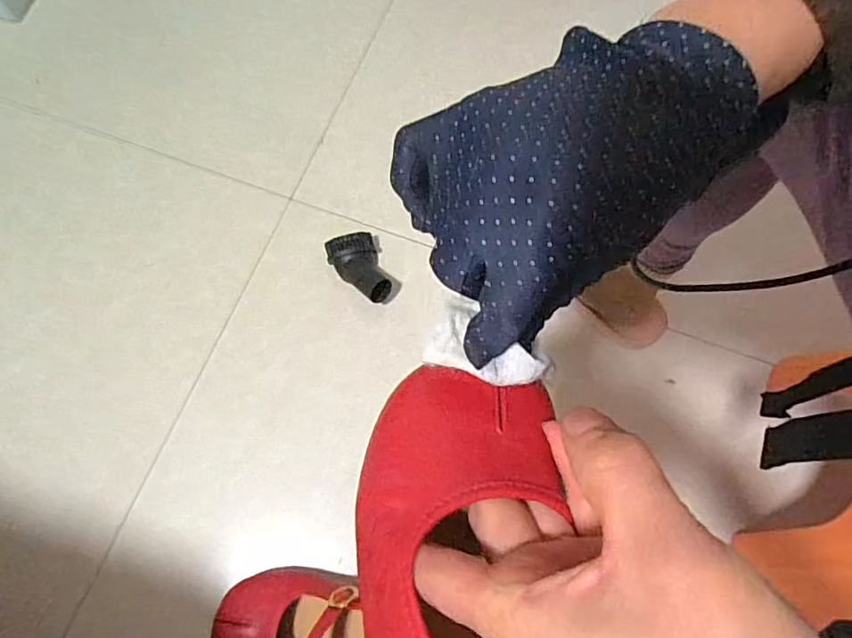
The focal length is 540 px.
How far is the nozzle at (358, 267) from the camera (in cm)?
71.4
